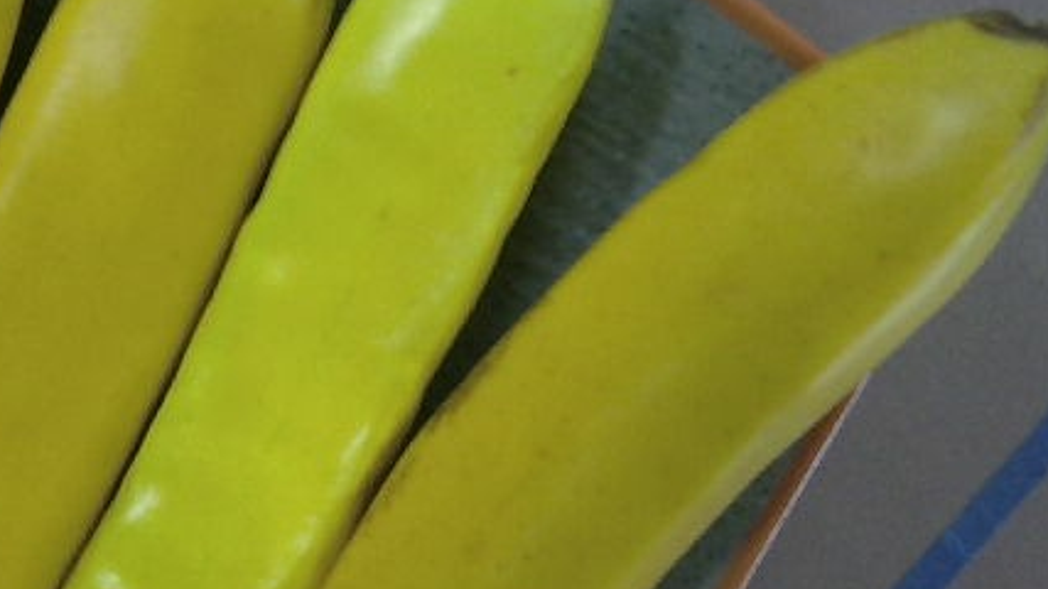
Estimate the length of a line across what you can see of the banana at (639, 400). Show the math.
Real span ≈ 3.5 cm
Edges: (530, 312), (744, 485)
Span in the image = √((744 - 530)² + (485 - 312)²) = 275 px
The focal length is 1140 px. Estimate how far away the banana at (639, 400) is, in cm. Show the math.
Distance from the camera = focal length × real span / span in the image = 1140 × 3.5 / 275 = 14.5 cm
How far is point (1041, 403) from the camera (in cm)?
25.6
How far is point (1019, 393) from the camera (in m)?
0.255
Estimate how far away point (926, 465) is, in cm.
25.2
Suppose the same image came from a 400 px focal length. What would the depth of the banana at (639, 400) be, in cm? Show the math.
Distance from the camera = focal length × real span / span in the image = 400 × 3.5 / 275 = 5.1 cm
